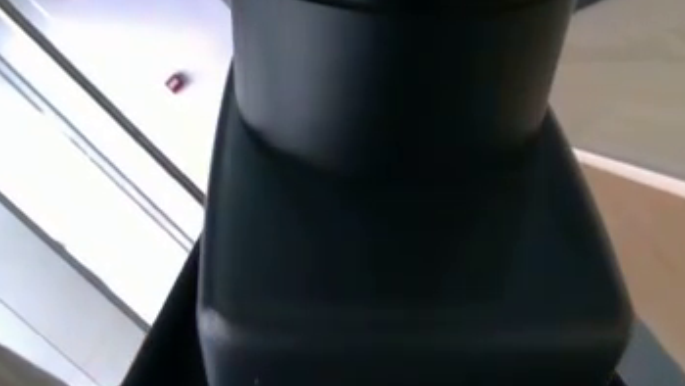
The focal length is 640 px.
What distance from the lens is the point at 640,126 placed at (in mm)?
541

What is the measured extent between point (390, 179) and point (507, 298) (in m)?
0.02

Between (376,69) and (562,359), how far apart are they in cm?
3.0

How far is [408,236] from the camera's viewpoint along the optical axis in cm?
5.9

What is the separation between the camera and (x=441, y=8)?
0.181 ft

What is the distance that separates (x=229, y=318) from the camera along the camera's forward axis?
53 mm

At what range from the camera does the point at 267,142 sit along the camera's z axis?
6.6 centimetres

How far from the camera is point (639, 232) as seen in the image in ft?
3.45

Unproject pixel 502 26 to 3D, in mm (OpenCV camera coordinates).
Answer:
(14, -14, 58)

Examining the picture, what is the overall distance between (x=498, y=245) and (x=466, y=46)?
18 mm

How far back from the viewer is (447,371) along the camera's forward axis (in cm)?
5.5

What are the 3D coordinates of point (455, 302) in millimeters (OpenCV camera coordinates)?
(9, 9, 55)

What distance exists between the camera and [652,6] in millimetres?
729

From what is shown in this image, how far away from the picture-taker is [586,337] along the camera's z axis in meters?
0.06

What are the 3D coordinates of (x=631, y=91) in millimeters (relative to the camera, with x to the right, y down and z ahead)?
(262, -91, 609)

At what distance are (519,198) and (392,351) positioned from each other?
0.067 ft

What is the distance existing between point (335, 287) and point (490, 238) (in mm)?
15
